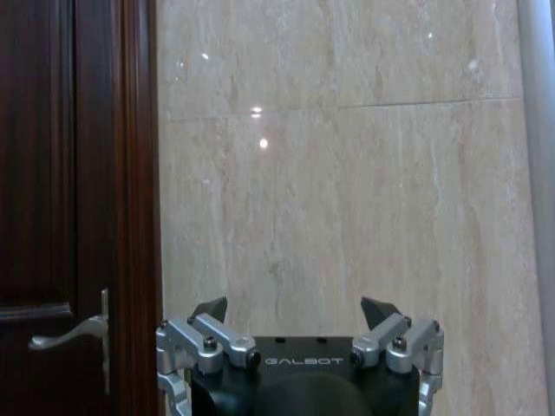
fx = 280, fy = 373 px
What is the depth separation between the surface at (411, 191) and the surface at (82, 247), the farther of the two?
a: 0.024 m b: 0.012 m c: 0.048 m d: 0.093 m

d

The surface at (341, 311) from the surface at (22, 187), distance?
a: 0.199 m b: 0.543 m c: 0.120 m d: 0.328 m

b

Let me check the distance from the surface at (505, 304) to the surface at (411, 191).
a: 0.166 m b: 0.057 m c: 0.098 m d: 0.034 m

a

Checking: how far is the surface at (82, 247) from the surface at (457, 70)?
a: 0.412 m b: 0.612 m

b

Which has the larger distance to the camera, the surface at (457, 70) or the surface at (22, 187)?
a: the surface at (457, 70) b: the surface at (22, 187)

b

the depth at the surface at (505, 304)?
a: 0.035 m b: 0.077 m c: 0.168 m d: 0.366 m

d

